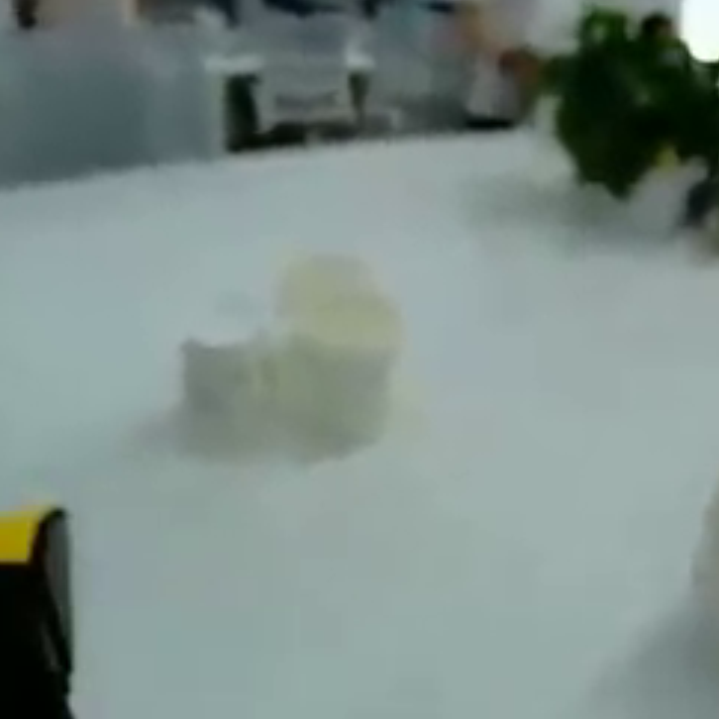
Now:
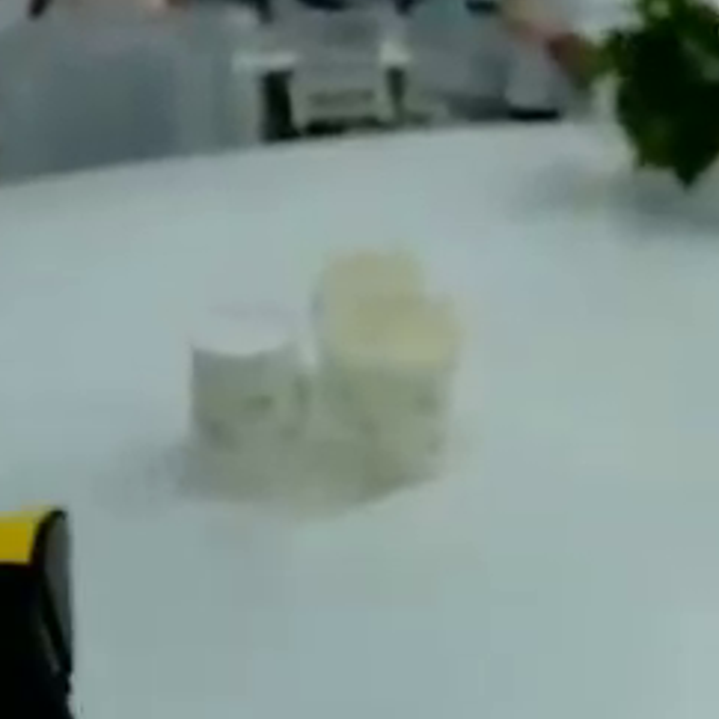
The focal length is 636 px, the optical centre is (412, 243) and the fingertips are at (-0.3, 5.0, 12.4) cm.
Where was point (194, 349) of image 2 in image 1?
[184, 343]
